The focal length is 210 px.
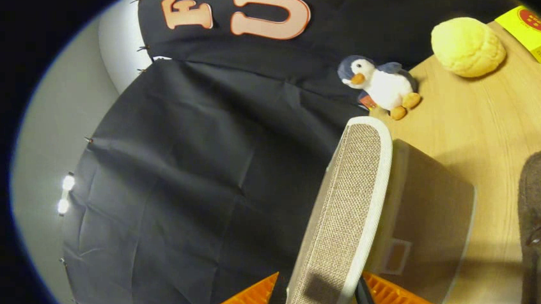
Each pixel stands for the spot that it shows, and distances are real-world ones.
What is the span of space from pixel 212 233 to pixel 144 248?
391mm

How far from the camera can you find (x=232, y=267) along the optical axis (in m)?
0.729

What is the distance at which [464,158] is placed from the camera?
0.786 ft

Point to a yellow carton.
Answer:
[533,33]

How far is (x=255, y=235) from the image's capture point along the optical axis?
0.780 m

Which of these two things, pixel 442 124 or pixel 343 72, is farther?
pixel 343 72

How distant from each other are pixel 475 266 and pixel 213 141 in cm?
98.5

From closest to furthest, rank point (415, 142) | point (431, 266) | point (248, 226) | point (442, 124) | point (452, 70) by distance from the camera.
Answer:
point (431, 266)
point (452, 70)
point (442, 124)
point (415, 142)
point (248, 226)

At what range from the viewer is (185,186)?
0.854 meters

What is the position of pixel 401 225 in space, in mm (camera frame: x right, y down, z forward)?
(116, 73, 150)

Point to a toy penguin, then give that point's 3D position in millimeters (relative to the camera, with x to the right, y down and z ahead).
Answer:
(382, 83), at (265, -212, 455)

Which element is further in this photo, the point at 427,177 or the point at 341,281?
the point at 427,177

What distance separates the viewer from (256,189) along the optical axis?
0.858m

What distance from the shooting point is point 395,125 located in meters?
0.500

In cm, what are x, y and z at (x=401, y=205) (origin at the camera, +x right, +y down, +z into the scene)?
(11.7, 5.3, 15.6)

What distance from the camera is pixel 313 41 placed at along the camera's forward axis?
717 mm

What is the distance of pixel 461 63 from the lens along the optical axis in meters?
0.225

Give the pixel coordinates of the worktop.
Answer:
(517,116)

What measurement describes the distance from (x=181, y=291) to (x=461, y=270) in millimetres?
1027

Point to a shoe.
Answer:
[343, 223]

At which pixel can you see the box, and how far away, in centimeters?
[434, 230], 15.8 centimeters

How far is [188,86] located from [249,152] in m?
0.548

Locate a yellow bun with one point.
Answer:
[469,46]
